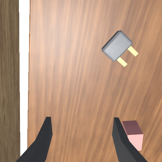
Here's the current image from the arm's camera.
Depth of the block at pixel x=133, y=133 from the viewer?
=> 251 mm.
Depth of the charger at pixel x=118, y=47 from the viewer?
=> 209 mm.
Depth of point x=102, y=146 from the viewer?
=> 309 mm.
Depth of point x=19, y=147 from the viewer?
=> 1355 mm.
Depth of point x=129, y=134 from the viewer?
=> 250 mm.
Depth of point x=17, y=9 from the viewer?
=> 866 mm.
